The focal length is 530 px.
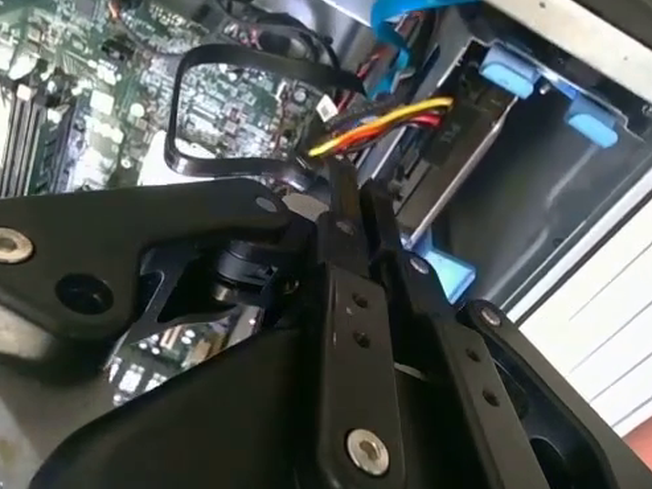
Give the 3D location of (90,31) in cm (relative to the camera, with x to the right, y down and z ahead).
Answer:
(-13.9, -12.6, 30.2)

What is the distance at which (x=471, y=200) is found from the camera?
267 millimetres

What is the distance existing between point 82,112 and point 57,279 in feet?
0.99

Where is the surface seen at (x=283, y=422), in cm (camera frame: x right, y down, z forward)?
(-0.6, 2.5, 7.4)

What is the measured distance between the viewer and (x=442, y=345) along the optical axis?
0.309ft

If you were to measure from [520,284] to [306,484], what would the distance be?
156 mm

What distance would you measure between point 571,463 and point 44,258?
9.3 centimetres

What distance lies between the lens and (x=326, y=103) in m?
0.27

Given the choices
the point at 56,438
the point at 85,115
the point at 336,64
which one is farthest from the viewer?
the point at 85,115

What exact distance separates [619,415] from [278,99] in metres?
0.41

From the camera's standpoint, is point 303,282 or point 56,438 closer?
point 56,438

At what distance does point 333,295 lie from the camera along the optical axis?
92 millimetres

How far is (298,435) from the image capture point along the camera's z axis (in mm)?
72

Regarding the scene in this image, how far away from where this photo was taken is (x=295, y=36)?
0.29 metres

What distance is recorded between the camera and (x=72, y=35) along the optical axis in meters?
0.30

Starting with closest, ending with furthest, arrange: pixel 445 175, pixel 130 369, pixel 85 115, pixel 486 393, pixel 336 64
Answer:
pixel 486 393, pixel 445 175, pixel 336 64, pixel 85 115, pixel 130 369

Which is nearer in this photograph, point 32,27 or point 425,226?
point 425,226

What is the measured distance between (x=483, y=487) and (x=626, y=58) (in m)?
0.12

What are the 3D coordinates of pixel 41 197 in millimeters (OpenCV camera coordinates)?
(-44, -7, 81)

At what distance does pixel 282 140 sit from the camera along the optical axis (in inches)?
12.81

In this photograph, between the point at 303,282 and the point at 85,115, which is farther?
the point at 85,115

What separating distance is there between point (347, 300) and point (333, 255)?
1.7 centimetres

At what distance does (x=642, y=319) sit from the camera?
0.40 metres
